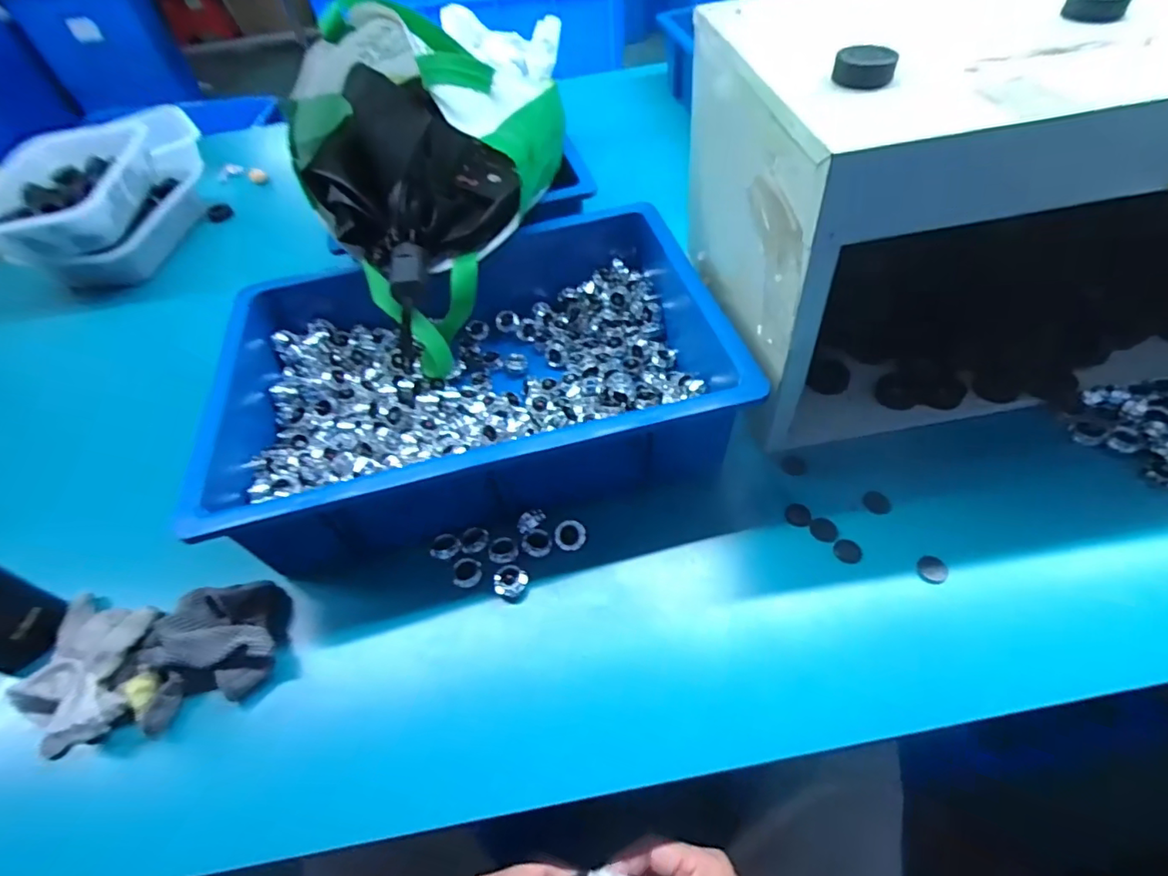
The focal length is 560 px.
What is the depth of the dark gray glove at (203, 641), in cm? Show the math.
Endpoints: (138, 645), (286, 645)
Actual size ≈ 11.5 cm
Size in the image = 286 - 138 = 148 px
Depth = focal length · actual size / size in the image = 560 · 11.5 / 148 = 43.5 cm
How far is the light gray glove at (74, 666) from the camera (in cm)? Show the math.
Endpoints: (152, 608), (42, 757)
Actual size ≈ 14.2 cm
Size in the image = √((152 - 42)² + (757 - 608)²) = 185 px
Depth = focal length · actual size / size in the image = 560 · 14.2 / 185 = 43.0 cm
